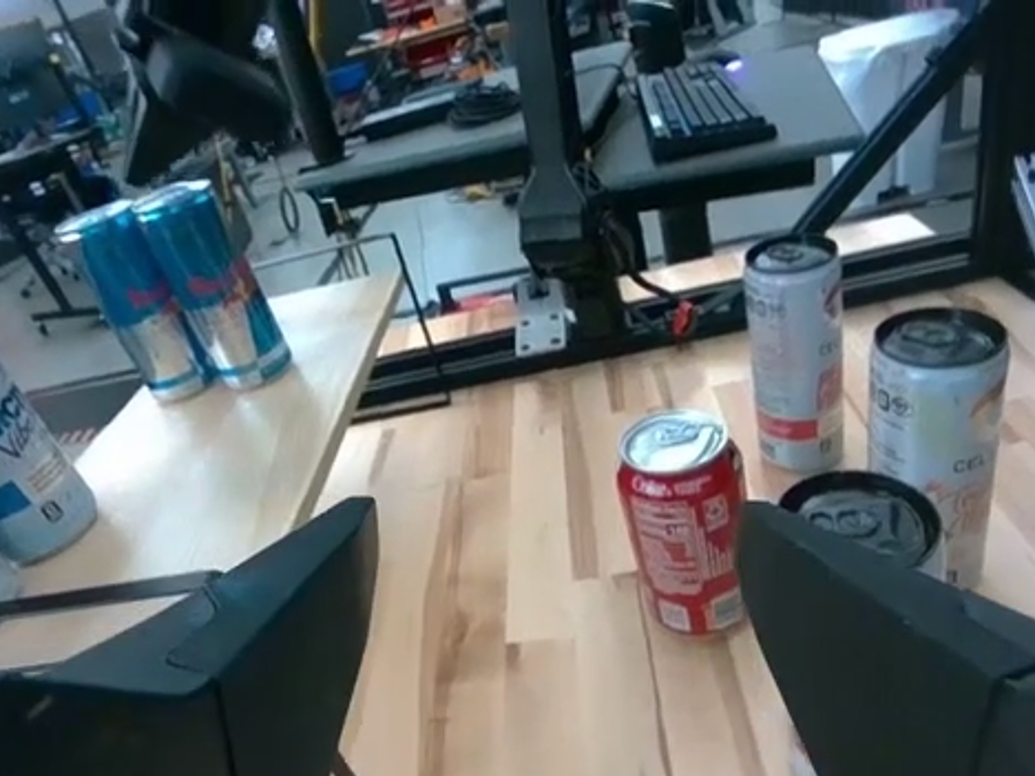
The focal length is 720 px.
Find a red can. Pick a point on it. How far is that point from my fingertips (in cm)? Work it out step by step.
Where the fingertips would meet: at (559, 529), depth: about 11.0 cm
Red can: at (680, 527), depth: about 36.3 cm
Forward = object depth - fingertip depth = 36.3 - 11.0 = 25.3 cm
Right of the fingertips: about 8.5 cm
Down from the fingertips: about 4.3 cm
Total distance = sqrt(forward^2 + right^2 + down^2) = sqrt(25.3^2 + 8.5^2 + 4.3^2) = 27.0 cm
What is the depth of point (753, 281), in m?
0.442
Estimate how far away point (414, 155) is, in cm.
103.6
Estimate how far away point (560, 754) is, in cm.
37.6
